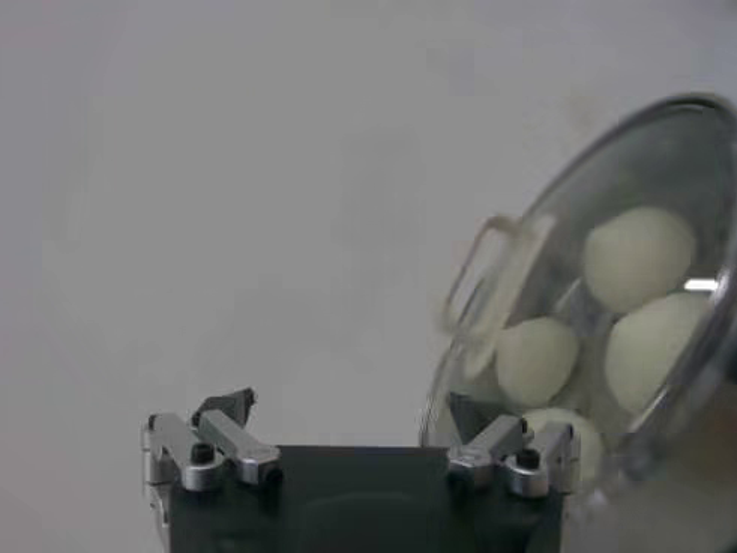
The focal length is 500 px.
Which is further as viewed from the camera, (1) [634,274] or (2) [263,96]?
(2) [263,96]

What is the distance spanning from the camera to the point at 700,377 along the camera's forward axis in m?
0.210

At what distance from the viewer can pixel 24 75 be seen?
59.3 cm

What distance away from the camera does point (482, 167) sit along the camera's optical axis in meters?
0.658

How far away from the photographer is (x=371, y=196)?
64.5 centimetres

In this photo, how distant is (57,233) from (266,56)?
0.348 m

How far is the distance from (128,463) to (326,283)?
13.08 inches

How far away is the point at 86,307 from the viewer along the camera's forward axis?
59.2cm

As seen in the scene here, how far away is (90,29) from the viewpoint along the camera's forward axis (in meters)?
0.607

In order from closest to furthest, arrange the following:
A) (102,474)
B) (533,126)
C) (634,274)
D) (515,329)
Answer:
(634,274) → (515,329) → (102,474) → (533,126)

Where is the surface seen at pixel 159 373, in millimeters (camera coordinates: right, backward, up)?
(-262, -600, -121)

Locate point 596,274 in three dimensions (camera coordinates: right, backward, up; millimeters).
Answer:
(175, -393, 2)

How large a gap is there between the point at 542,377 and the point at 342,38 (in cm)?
49.2

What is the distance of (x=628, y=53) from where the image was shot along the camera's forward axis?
69.9 centimetres

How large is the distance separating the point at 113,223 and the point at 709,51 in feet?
2.758

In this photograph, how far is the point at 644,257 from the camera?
0.358 metres

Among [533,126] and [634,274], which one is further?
[533,126]

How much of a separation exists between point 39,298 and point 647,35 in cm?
88.0

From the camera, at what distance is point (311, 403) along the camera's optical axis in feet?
2.030

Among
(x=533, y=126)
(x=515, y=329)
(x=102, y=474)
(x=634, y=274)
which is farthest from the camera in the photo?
(x=533, y=126)

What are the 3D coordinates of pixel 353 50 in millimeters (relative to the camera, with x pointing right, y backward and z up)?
(-21, -645, 295)

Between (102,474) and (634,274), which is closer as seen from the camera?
(634,274)

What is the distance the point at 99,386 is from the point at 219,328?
16.5cm
